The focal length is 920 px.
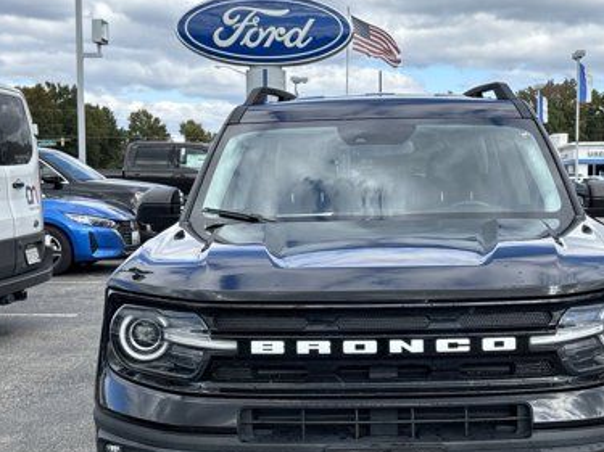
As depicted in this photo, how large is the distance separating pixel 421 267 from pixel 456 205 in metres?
1.11

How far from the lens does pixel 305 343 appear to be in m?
2.69

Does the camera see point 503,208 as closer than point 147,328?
No

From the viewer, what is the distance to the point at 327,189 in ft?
12.9

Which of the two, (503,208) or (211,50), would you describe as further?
(211,50)

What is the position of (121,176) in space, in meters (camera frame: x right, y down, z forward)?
(-3.88, -1.07, 20.18)

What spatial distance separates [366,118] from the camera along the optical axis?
4.28 meters

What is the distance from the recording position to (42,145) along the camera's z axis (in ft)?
50.8

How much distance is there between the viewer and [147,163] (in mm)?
20297

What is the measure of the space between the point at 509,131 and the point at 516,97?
358 millimetres

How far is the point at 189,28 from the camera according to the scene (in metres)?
19.1

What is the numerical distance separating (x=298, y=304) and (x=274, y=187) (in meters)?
1.36

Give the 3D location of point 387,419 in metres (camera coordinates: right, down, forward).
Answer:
(0.25, 0.56, 2.63)

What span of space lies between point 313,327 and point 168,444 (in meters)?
0.54

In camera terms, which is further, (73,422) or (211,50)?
(211,50)

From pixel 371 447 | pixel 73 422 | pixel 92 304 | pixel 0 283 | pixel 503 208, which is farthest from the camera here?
pixel 92 304

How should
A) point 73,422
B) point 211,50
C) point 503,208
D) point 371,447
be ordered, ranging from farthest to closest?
point 211,50, point 73,422, point 503,208, point 371,447

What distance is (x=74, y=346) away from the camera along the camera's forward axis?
25.4 feet

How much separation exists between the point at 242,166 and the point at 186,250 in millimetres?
981

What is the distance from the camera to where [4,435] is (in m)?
5.26

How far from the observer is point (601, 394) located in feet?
8.69

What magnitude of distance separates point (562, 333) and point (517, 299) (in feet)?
0.57

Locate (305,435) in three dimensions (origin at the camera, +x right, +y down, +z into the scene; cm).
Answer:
(1, 61, 266)
